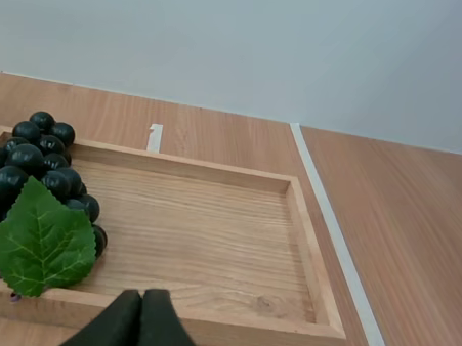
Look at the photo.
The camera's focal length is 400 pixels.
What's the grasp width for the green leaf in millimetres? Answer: around 52 mm
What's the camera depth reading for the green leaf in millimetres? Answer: around 214 mm
